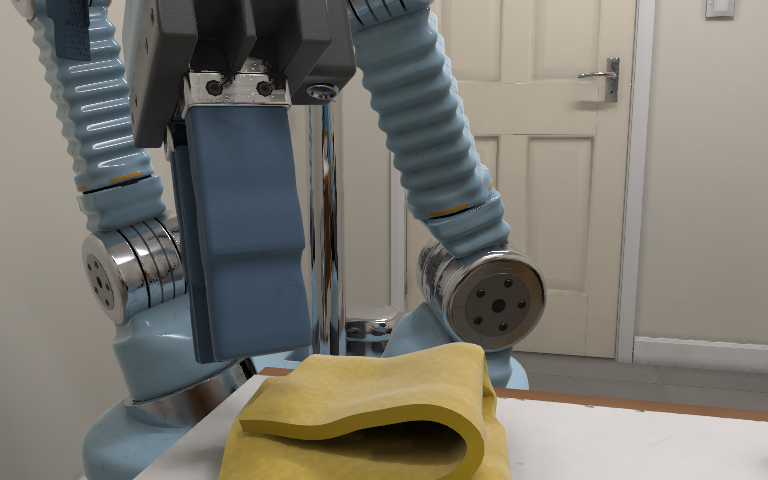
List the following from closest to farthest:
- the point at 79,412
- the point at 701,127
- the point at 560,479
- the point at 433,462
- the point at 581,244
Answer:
the point at 433,462, the point at 560,479, the point at 79,412, the point at 701,127, the point at 581,244

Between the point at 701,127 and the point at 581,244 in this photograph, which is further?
the point at 581,244

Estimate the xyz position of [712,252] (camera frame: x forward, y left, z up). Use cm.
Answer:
(230.7, -113.7, -4.3)

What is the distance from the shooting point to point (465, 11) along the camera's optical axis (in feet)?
7.773

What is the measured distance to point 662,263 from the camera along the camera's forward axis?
235.2 cm

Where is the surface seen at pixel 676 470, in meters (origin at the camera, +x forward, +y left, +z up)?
(0.206, -0.090, -0.071)

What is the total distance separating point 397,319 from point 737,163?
1.770 metres

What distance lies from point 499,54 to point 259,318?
2.329 metres

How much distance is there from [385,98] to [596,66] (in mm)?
1926

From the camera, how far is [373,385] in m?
0.210

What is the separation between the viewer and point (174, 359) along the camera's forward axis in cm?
75.8

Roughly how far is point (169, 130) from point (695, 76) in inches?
92.13

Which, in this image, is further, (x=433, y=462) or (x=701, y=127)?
(x=701, y=127)

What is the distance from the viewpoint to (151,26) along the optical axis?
0.184 metres

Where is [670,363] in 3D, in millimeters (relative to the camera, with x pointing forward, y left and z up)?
(2390, -1028, -443)

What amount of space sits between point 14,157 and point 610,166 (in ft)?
6.061

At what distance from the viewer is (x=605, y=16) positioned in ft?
7.418

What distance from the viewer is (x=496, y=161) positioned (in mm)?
2440

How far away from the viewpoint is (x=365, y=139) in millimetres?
2528

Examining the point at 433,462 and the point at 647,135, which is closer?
the point at 433,462

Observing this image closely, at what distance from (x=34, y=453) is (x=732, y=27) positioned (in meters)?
2.310

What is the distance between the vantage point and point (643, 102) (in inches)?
89.14

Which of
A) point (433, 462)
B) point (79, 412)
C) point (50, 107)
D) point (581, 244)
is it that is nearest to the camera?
point (433, 462)
